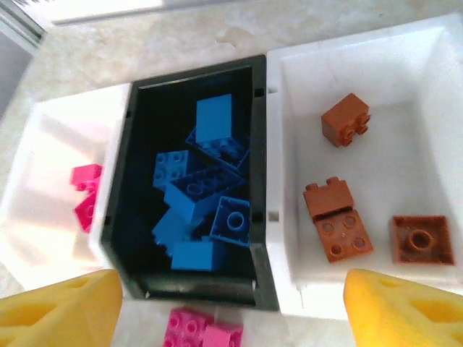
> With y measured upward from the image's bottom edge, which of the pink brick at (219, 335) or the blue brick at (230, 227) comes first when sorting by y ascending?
the pink brick
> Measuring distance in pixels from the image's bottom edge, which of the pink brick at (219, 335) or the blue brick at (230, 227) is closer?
the pink brick
